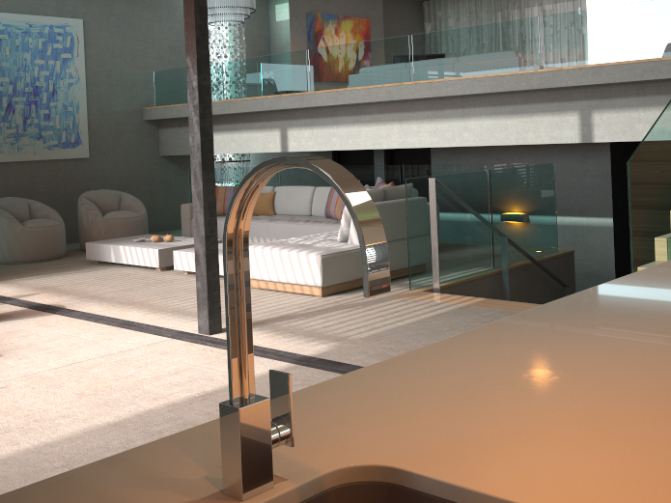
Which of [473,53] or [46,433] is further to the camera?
[473,53]

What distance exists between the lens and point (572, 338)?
6.28 feet

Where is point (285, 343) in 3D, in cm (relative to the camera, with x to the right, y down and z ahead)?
(-34, 61, 584)

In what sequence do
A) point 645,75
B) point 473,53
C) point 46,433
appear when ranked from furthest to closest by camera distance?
1. point 473,53
2. point 645,75
3. point 46,433

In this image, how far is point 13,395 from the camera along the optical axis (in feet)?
16.2

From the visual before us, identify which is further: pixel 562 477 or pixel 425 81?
pixel 425 81

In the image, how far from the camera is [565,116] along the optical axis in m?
8.79

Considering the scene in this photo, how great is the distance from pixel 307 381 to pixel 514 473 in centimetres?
384

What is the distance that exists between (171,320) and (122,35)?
7.43 meters

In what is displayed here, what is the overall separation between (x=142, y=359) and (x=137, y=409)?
1069 millimetres

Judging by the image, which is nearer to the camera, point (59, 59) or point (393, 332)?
point (393, 332)

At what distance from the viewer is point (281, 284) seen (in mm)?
7709

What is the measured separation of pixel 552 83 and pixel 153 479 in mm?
7948

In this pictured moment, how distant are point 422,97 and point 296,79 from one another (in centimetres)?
222

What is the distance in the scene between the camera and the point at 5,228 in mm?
10337

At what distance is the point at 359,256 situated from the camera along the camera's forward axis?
25.1 ft

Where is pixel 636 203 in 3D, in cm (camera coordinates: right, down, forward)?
(207, -34, 593)

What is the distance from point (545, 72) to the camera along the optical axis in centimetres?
855

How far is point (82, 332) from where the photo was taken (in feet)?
21.4

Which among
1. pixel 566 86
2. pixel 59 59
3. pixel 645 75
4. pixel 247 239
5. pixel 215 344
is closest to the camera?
pixel 247 239

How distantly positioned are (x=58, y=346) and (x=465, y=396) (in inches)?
200

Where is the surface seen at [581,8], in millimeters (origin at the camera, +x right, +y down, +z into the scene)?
(4683, -4607, 15883)

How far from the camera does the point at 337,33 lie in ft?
51.2
